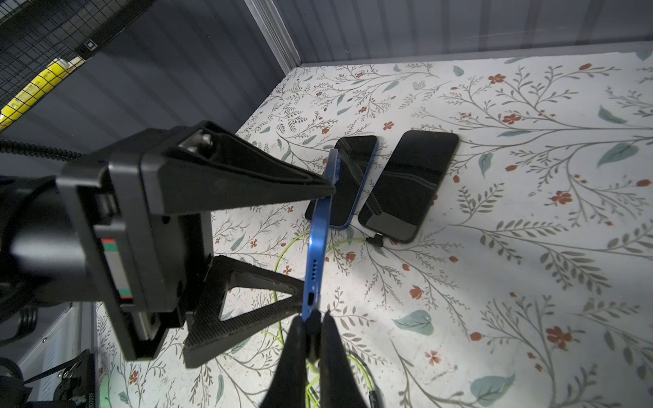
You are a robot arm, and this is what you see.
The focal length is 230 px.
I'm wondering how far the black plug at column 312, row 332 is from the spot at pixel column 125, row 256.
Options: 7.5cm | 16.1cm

7.5cm

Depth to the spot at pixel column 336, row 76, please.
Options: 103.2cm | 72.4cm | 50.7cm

50.7cm

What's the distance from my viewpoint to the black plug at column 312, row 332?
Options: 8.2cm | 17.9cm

8.2cm

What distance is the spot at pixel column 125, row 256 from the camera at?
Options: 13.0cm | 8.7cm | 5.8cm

8.7cm

